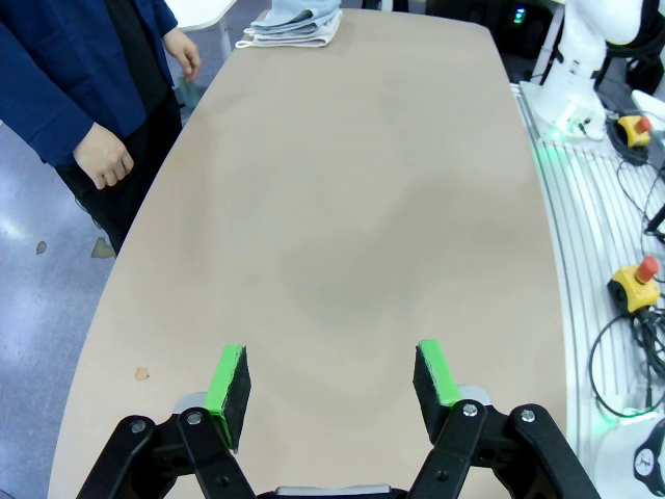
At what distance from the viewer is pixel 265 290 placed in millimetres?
442

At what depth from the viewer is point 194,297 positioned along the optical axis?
43.8cm

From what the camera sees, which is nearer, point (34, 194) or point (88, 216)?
point (88, 216)

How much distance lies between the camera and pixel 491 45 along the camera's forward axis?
744 millimetres

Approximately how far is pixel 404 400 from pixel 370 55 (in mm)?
656

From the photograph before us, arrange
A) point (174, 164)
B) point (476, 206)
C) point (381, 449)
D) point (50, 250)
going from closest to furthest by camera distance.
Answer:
1. point (381, 449)
2. point (476, 206)
3. point (174, 164)
4. point (50, 250)

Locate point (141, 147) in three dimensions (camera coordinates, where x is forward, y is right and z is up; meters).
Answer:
(0.673, -0.381, 0.220)

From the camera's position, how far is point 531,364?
38.3cm

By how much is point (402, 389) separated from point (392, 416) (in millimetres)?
31

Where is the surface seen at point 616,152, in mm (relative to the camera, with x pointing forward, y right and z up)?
(759, 748, 273)

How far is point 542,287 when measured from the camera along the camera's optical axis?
432 mm

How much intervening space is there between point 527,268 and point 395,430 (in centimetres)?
26.6

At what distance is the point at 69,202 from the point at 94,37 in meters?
1.604

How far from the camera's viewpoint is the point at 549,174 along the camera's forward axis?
2.349 feet

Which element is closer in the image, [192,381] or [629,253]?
[192,381]

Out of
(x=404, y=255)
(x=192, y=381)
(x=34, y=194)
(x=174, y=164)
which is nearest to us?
(x=192, y=381)

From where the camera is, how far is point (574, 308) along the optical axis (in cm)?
56.0

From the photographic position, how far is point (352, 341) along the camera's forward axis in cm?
40.8

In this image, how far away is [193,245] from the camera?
1.564ft

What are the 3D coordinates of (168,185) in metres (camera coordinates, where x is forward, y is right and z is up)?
(0.535, -0.249, 0.108)

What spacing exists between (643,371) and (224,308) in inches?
27.72

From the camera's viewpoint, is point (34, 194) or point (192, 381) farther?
point (34, 194)

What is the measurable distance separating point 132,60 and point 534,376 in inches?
31.95
